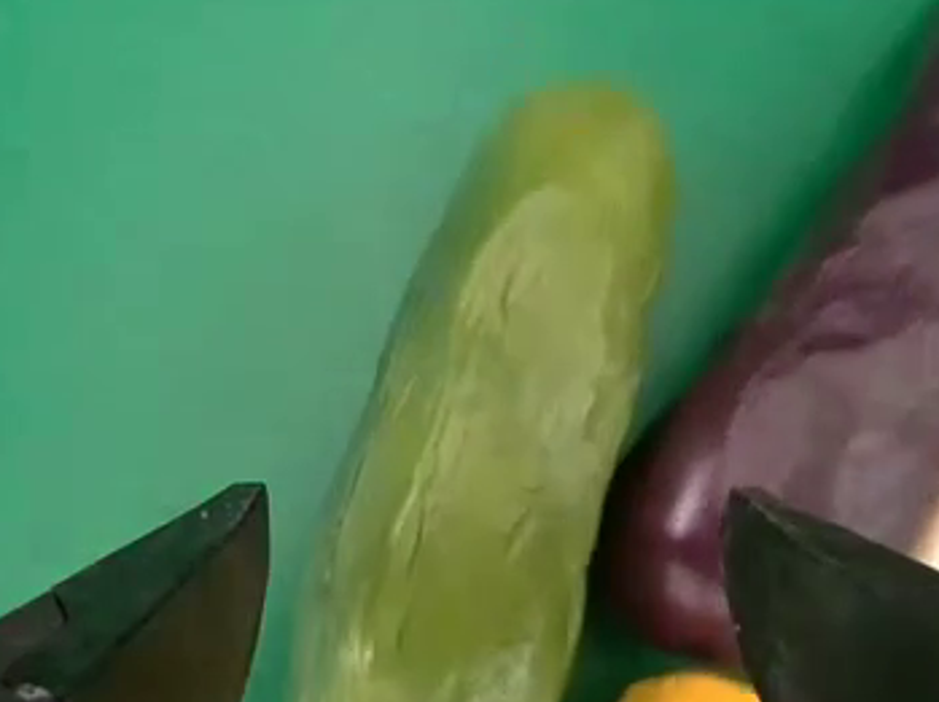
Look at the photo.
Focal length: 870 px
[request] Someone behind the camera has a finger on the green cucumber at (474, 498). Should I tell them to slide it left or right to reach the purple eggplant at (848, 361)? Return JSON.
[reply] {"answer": "right"}
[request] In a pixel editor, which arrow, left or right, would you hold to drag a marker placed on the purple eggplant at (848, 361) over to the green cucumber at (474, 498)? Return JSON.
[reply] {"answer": "left"}
